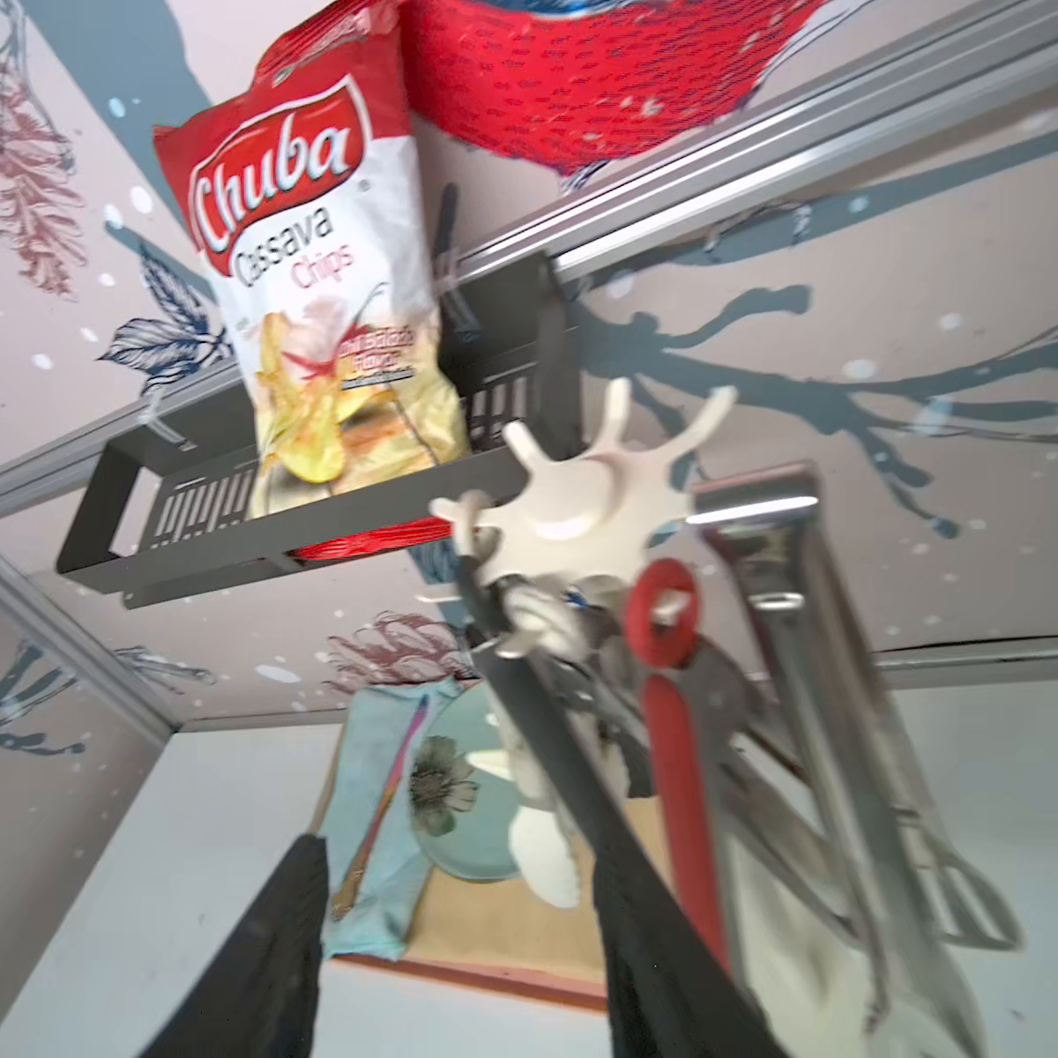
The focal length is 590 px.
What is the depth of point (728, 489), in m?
0.14
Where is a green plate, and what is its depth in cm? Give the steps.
Pixel: (465, 802)
Edge pixels: (457, 698), (471, 880)
Size in the image = sqrt((471 - 457)**2 + (880 - 698)**2) = 183 px
True size ~ 17.1 cm
Distance = focal length * true size / size in the image = 590 * 17.1 / 183 = 55.1 cm
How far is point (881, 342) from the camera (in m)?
0.39
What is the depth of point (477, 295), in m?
0.35
